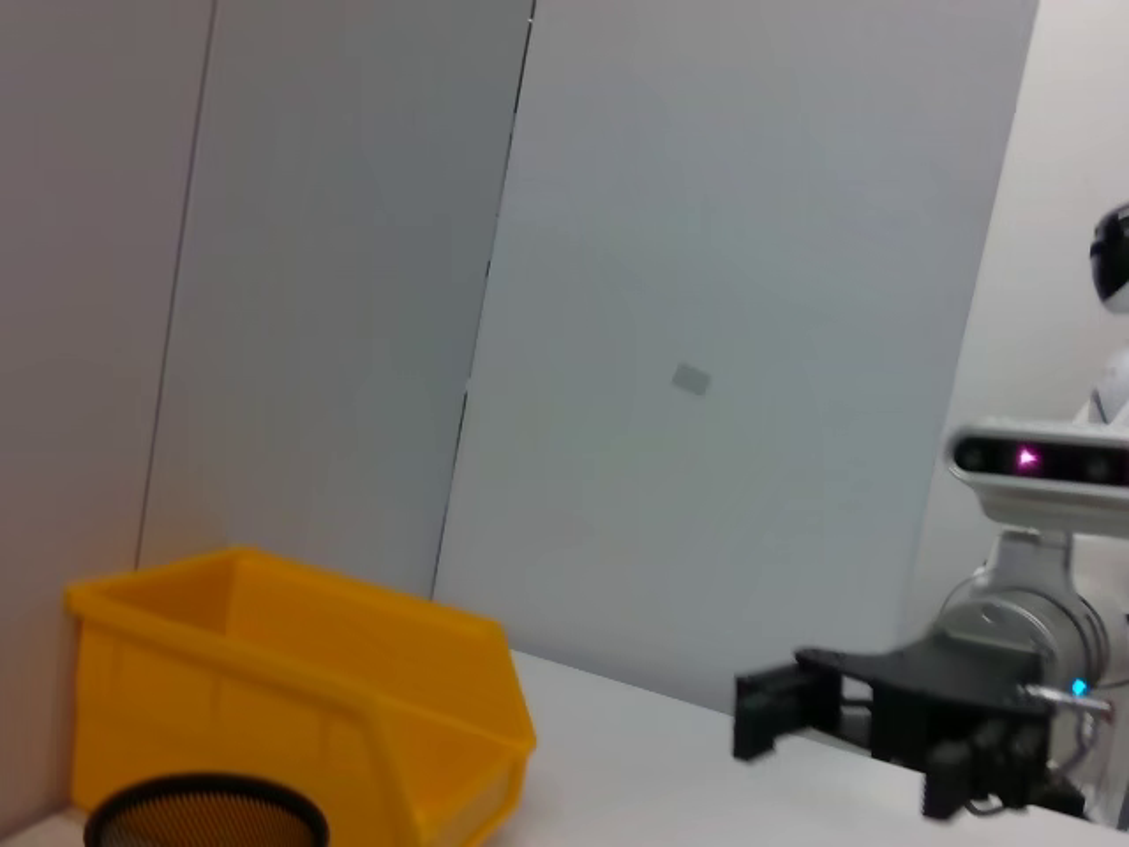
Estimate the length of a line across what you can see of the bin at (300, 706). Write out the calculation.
Real size: about 23.5 cm
Edge pixels: (74, 697), (523, 697)
Size in pixels = 523 - 74 = 449 px
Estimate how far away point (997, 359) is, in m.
2.733
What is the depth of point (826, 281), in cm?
89.7
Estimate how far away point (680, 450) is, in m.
0.943
